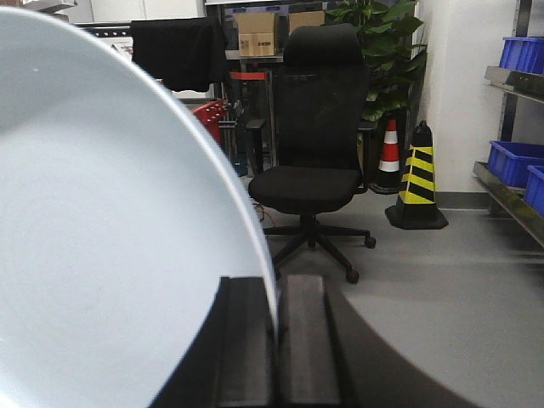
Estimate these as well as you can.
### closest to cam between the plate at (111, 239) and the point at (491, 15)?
the plate at (111, 239)

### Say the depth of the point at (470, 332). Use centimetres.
163.7 centimetres

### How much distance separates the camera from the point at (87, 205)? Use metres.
0.155 metres

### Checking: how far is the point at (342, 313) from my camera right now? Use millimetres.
93 millimetres

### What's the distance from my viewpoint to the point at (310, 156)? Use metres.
2.210 metres

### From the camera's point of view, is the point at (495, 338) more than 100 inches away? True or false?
false

